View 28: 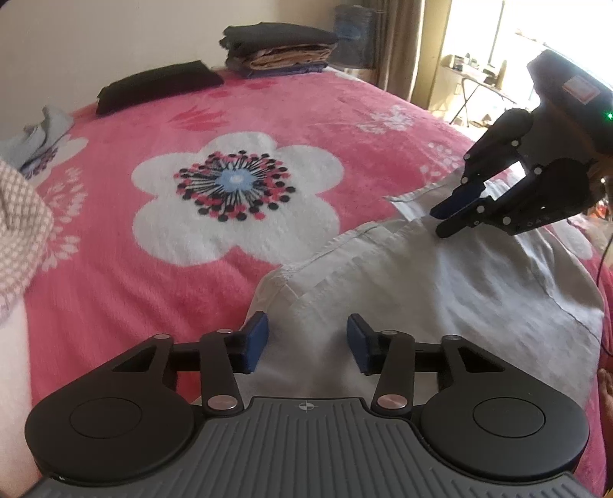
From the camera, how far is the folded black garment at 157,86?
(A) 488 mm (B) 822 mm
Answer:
A
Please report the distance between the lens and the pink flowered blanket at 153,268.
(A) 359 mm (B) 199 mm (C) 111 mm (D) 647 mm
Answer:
B
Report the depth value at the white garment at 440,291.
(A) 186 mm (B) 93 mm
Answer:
A
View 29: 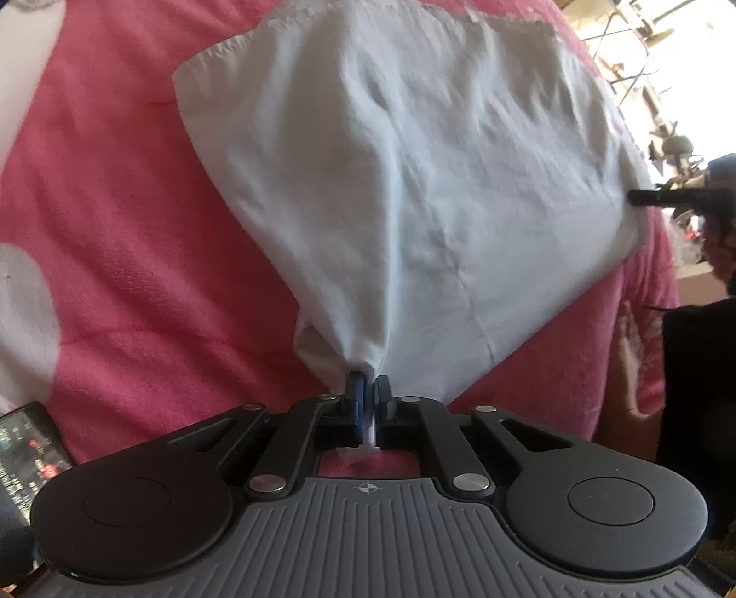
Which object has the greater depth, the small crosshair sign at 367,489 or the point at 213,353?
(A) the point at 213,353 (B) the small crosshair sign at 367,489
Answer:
A
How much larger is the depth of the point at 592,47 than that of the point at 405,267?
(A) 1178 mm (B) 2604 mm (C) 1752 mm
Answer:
A
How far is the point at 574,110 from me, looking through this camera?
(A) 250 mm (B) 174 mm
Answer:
A
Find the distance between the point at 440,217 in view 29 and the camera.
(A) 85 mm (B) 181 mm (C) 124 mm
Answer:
B
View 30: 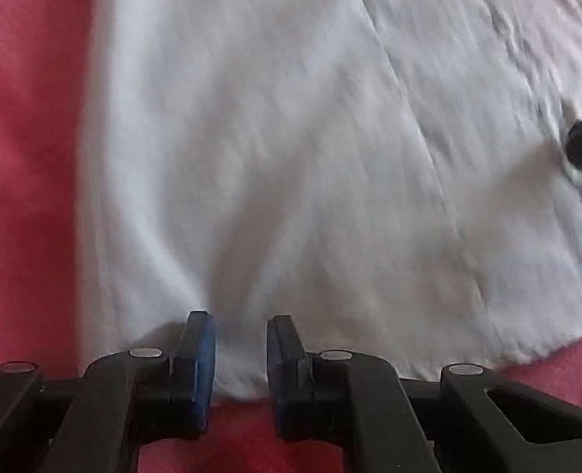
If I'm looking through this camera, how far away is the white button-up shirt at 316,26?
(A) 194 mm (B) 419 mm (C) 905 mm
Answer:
A
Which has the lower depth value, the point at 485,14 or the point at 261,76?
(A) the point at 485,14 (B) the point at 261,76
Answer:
B
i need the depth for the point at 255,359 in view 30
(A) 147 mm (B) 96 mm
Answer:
A
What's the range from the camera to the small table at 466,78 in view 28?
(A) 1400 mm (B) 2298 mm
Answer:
A
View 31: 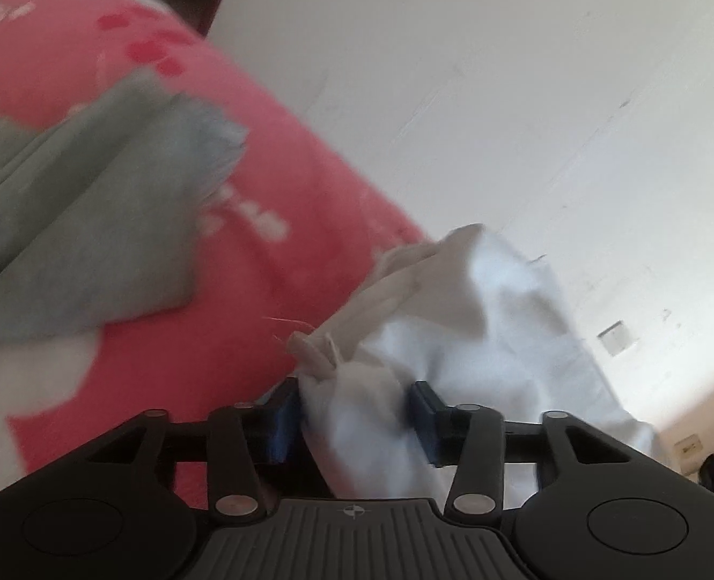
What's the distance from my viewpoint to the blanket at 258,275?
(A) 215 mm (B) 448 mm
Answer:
A
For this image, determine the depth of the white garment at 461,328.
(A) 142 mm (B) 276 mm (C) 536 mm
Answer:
A
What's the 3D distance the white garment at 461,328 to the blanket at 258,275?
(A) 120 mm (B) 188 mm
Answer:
A
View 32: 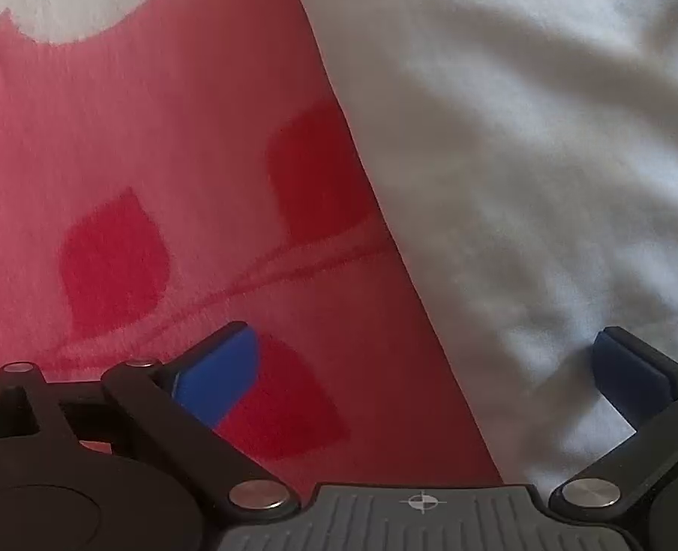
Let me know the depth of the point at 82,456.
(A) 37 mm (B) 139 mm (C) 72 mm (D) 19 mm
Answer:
C
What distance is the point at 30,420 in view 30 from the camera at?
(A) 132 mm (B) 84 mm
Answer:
B
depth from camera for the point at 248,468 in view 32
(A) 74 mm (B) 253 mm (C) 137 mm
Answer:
A
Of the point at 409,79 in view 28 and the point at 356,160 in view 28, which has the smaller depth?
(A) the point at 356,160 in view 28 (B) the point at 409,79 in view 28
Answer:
A
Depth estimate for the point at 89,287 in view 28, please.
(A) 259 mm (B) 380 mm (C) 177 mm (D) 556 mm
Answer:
C
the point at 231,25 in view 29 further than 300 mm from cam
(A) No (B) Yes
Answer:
A
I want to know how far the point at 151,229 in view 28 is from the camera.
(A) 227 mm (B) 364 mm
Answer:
A
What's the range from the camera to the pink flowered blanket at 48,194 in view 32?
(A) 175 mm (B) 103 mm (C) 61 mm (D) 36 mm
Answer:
A
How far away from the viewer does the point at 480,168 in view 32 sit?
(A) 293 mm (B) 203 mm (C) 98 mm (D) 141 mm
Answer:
D
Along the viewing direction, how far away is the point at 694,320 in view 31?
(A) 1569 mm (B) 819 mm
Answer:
B
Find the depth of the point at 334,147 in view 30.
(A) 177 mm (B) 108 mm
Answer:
A
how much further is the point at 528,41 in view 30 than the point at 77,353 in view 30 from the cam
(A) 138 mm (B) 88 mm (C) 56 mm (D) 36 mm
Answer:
A
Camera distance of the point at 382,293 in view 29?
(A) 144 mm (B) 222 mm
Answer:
A
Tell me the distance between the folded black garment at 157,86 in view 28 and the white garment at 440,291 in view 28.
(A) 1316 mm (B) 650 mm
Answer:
B
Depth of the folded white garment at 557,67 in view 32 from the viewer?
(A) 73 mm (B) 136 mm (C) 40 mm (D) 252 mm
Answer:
B
